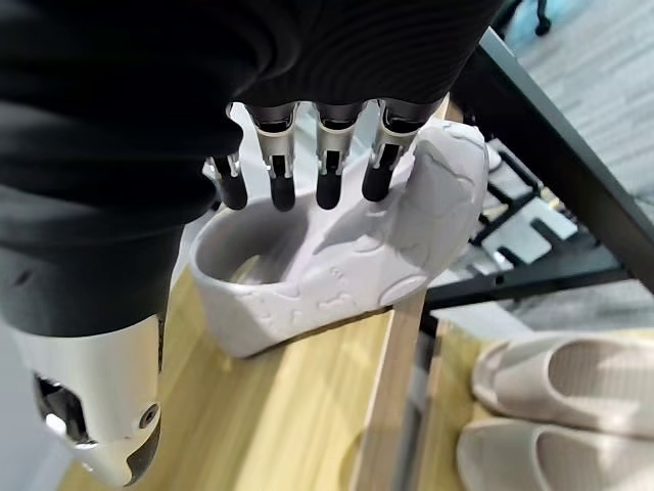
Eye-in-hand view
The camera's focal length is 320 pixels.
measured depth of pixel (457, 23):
6.2 cm
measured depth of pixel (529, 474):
26.6 cm
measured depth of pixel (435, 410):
38.4 cm
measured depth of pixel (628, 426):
25.6 cm
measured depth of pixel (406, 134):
11.0 cm
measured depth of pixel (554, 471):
26.8 cm
